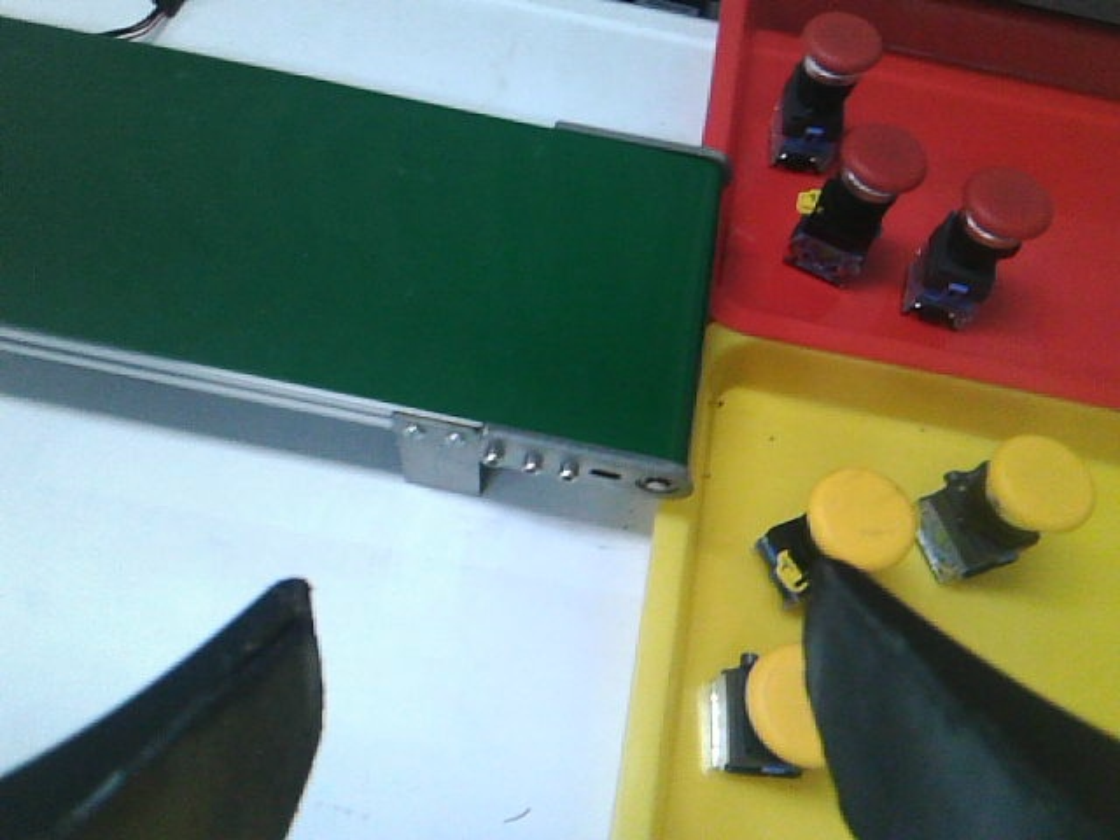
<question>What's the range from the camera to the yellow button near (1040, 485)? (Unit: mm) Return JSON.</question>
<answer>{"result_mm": 312}</answer>
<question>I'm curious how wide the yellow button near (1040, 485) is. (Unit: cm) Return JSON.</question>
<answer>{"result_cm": 3.6}</answer>
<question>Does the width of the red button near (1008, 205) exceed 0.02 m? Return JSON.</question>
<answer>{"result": true}</answer>
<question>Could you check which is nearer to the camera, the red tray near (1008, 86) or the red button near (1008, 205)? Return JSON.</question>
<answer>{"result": "red button"}</answer>
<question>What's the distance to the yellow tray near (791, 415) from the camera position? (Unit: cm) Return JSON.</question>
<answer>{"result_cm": 40.3}</answer>
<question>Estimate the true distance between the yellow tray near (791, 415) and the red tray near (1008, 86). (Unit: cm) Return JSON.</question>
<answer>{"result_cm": 27.1}</answer>
